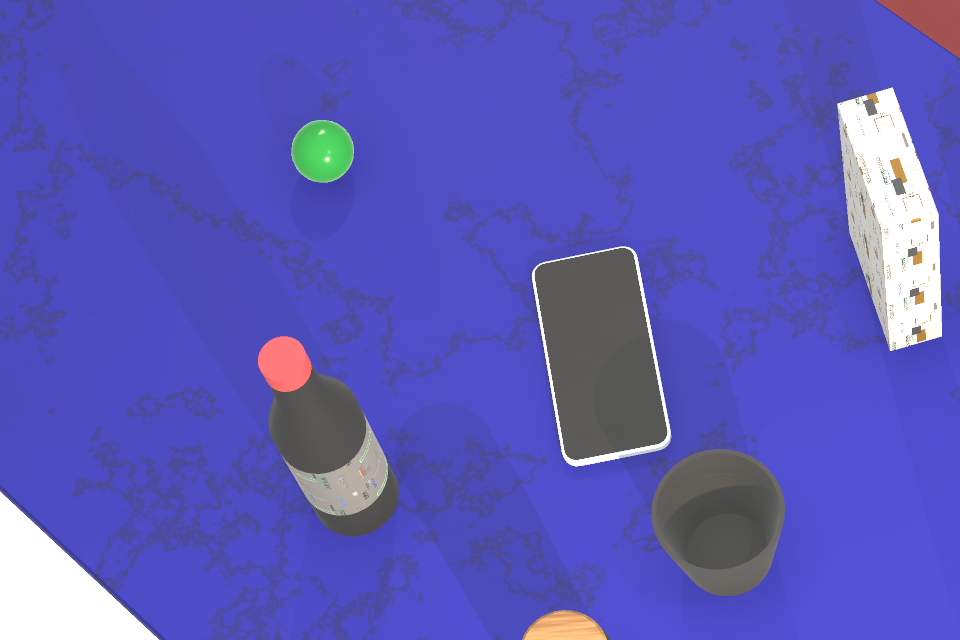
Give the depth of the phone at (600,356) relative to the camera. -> Approximately 1.95 m
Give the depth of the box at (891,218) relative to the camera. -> Approximately 1.77 m
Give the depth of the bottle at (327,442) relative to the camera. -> Approximately 1.80 m
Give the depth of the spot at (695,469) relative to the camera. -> Approximately 1.84 m
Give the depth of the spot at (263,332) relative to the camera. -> Approximately 2.01 m
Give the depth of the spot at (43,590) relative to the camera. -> Approximately 2.96 m
